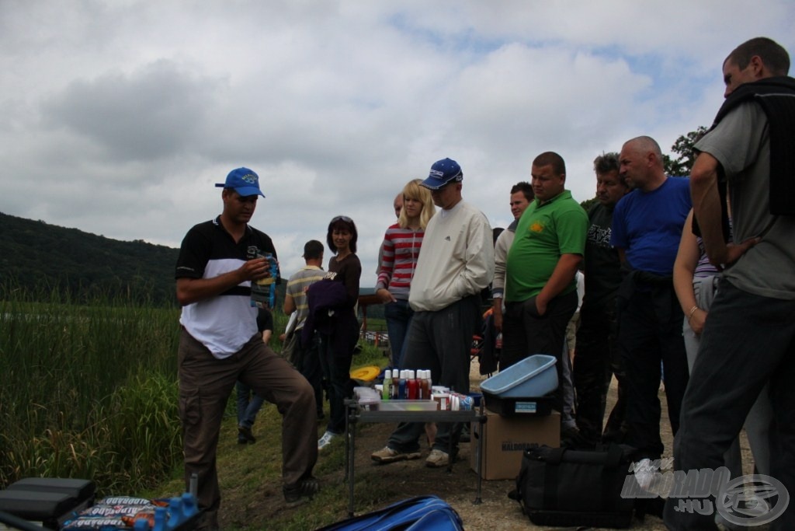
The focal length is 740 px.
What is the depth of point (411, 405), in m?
4.613
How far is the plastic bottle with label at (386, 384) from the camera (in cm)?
475.4
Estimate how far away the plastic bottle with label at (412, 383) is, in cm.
469.9
